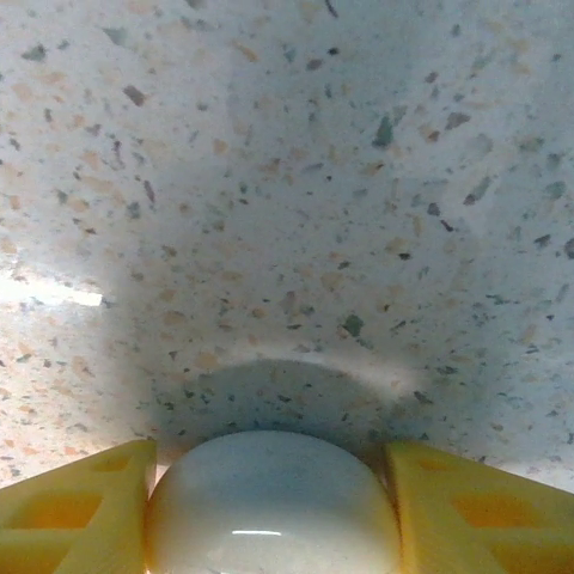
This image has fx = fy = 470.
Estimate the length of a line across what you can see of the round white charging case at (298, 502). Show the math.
Actual size ≈ 4.2 cm
Opposite edges: (150, 502), (390, 502)
Apparent size = 390 - 150 = 240 px
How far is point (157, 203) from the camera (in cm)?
7.1
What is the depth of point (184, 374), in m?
0.09
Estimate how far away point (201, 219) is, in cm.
7.2
